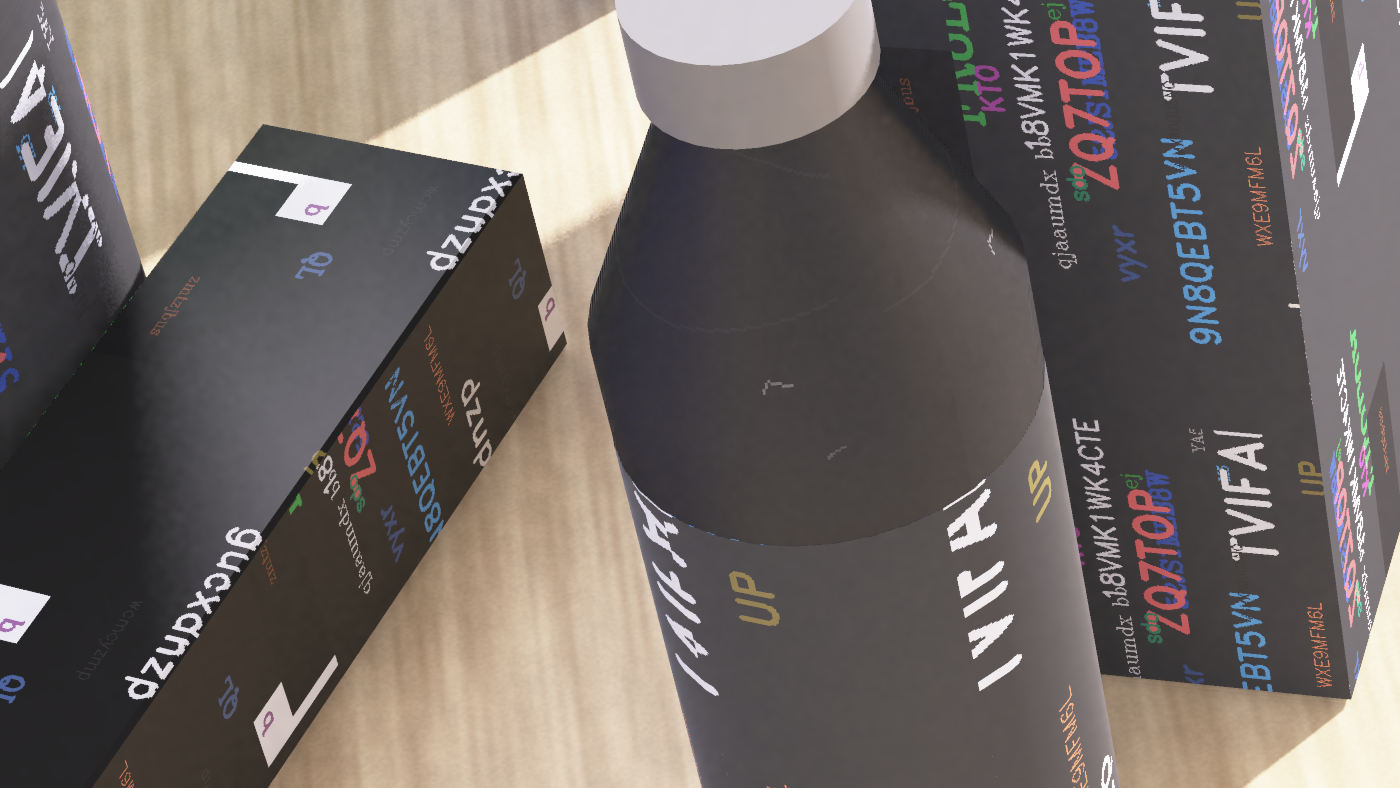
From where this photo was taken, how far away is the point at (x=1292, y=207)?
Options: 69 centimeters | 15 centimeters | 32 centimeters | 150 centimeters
69 centimeters
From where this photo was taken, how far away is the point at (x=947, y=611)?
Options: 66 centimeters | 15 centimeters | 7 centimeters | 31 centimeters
66 centimeters
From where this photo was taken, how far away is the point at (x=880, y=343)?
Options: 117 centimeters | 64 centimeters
64 centimeters
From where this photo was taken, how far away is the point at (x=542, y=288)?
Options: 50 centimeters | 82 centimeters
82 centimeters
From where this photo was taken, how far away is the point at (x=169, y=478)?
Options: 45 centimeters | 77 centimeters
77 centimeters
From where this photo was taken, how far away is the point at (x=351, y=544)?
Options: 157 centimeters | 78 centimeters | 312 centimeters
78 centimeters
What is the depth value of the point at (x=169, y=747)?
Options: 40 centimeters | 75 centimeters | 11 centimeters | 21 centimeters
75 centimeters
